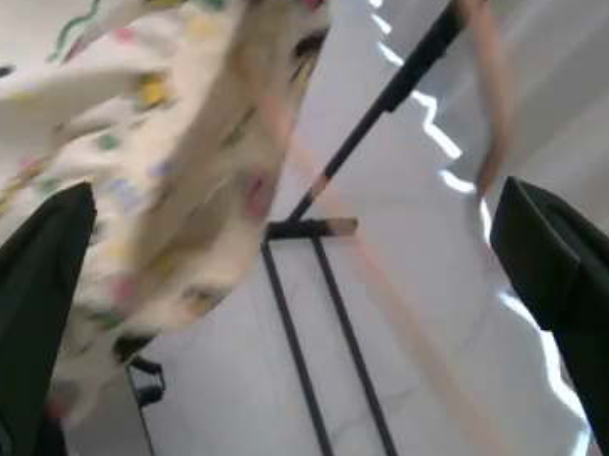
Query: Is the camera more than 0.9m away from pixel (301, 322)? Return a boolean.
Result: True
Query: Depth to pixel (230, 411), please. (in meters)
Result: The image puts pixel (230, 411) at a depth of 1.04m.
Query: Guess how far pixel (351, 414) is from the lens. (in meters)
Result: The estimated depth of pixel (351, 414) from the camera is 1.15m.
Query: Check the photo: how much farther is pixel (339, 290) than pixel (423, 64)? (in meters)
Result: From the viewpoint, pixel (339, 290) is farther than pixel (423, 64) by approximately 0.38m.
